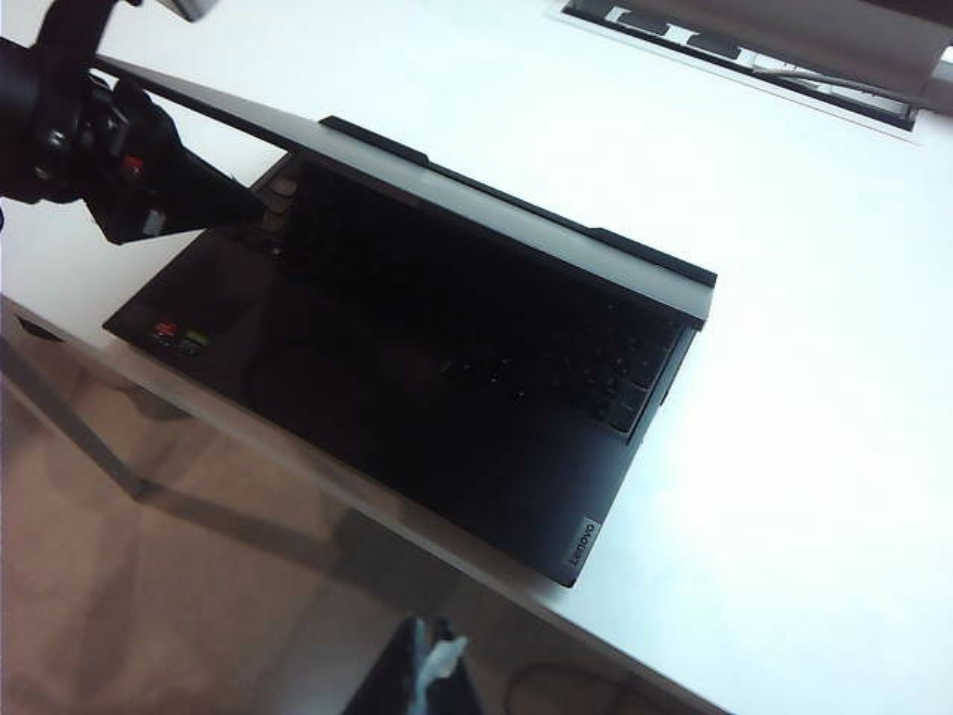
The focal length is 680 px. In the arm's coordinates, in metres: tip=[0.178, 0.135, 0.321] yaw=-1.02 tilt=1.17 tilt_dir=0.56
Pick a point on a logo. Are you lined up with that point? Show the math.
Logo: at (587, 532)
Spot straight below the gripper: below the picture
Error right in the picture: about 0.066 m
Error up in the picture: about 0.120 m
Picture right, in the arm's axes = (cos(yaw), sin(yaw)) = (cos(-1.02), sin(-1.02)) = (0.523, -0.852)
Picture up, in the arm's axes = (-sin(yaw), cos(yaw)) = (0.852, 0.523)
Move = error right * picture right + error up * picture up = 0.066 * (0.523, -0.852) + 0.120 * (0.852, 0.523) = (0.137, 0.007) m
Target = tip + move = (0.178, 0.135) + (0.137, 0.007) = (0.315, 0.142) m
Length of the move = sqrt(0.137^2 + 0.007^2) = 0.137 m
Lined up (within 0.02 m)? 0.137 >= 0.02, so no
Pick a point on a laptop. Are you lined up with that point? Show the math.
Laptop: at (481, 349)
Spot straight below the gripper: below the picture
Error right in the picture: about 0.000 m
Error up in the picture: about 0.246 m
Picture right, in the arm's axes = (cos(yaw), sin(yaw)) = (cos(-1.02), sin(-1.02)) = (0.523, -0.852)
Picture up, in the arm's axes = (-sin(yaw), cos(yaw)) = (0.852, 0.523)
Move = error right * picture right + error up * picture up = 0.000 * (0.523, -0.852) + 0.246 * (0.852, 0.523) = (0.210, 0.129) m
Target = tip + move = (0.178, 0.135) + (0.210, 0.129) = (0.388, 0.264) m
Length of the move = sqrt(0.210^2 + 0.129^2) = 0.246 m
Lined up (within 0.02 m)? 0.246 >= 0.02, so no
